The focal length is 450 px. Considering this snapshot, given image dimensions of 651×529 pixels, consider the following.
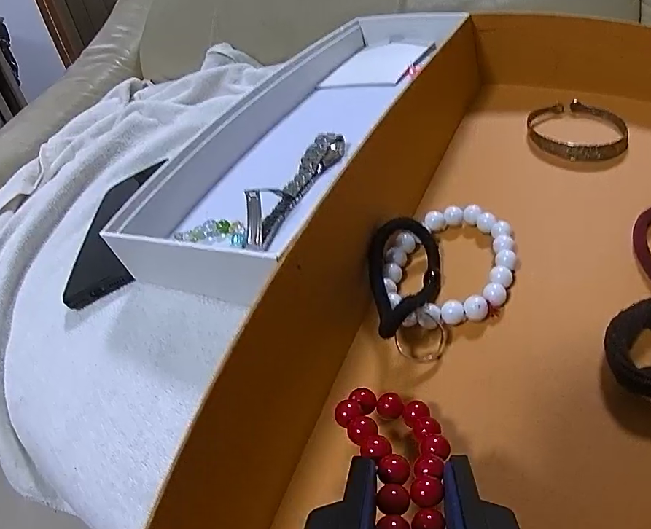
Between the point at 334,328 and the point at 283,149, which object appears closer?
the point at 334,328

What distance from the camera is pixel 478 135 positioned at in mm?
258

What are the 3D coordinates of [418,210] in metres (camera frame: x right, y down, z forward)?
(0.047, -0.028, 0.226)

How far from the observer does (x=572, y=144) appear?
0.697 ft

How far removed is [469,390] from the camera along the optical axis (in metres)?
0.151

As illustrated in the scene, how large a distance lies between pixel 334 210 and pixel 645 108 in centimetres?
23.9

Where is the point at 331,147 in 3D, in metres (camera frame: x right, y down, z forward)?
(0.002, -0.074, 0.279)

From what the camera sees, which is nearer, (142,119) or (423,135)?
(423,135)

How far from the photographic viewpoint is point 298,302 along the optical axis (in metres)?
0.152

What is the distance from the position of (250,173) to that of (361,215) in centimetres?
14.4

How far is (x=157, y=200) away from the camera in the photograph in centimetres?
26.8

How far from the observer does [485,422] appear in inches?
5.54

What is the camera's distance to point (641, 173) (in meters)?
0.195

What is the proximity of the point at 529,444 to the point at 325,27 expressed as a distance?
0.483m

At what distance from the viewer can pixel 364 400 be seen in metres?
0.139

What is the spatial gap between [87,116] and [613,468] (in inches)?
28.85

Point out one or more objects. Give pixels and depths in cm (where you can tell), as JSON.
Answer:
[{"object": "black hair tie", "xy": [404, 277]}, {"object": "white pearl bracelet", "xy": [476, 267]}, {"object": "gold bangle", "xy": [578, 133]}, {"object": "white blanket", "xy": [62, 365], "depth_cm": 25.8}, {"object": "metal watch", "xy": [302, 183], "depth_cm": 26.4}, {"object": "red bead bracelet", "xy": [401, 496]}]

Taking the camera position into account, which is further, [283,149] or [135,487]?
[283,149]
